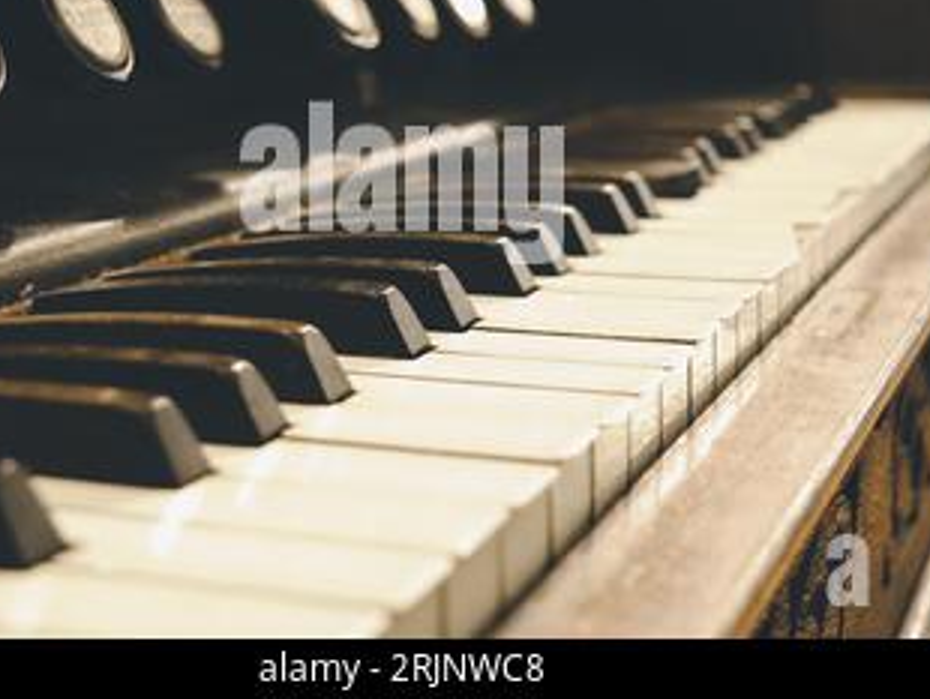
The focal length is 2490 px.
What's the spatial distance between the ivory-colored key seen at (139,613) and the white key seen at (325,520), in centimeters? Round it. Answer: 3cm
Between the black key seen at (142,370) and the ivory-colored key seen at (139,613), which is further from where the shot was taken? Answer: the black key
